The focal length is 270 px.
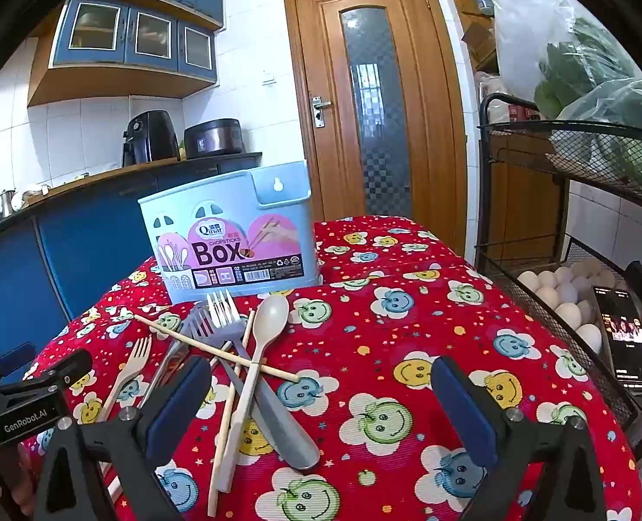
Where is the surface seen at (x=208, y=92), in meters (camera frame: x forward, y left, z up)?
(1.333, 0.701, 1.079)

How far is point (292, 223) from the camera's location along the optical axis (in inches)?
9.88

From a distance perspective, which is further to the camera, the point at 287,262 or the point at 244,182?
the point at 287,262

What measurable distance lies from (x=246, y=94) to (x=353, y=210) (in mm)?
949

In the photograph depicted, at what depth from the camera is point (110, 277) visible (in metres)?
0.586

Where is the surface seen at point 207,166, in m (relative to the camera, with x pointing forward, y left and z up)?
(1.018, 0.480, 0.410)

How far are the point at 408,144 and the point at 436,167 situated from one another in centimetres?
18.7

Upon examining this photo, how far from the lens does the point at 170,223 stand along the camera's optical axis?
0.248 meters

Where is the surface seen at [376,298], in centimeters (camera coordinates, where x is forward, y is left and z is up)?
(23.5, -5.0, -3.4)

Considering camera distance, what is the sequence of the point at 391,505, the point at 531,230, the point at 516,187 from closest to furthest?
the point at 391,505, the point at 531,230, the point at 516,187

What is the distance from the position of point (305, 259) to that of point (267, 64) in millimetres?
1511

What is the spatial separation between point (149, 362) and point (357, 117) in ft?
4.598

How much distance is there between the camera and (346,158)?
1.351 metres

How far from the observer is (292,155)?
4.629ft

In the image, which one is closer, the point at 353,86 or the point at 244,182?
the point at 244,182

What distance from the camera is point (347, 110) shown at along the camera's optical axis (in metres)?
1.246

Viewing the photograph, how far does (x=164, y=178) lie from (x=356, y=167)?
0.951 metres

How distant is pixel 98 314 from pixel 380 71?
150.4 cm

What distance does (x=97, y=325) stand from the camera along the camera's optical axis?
0.243m

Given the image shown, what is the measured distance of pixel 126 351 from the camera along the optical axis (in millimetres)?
202

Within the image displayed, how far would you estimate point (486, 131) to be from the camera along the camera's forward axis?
0.318 m

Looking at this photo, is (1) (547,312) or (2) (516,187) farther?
(2) (516,187)

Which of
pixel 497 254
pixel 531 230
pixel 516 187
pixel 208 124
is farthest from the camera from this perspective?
pixel 208 124
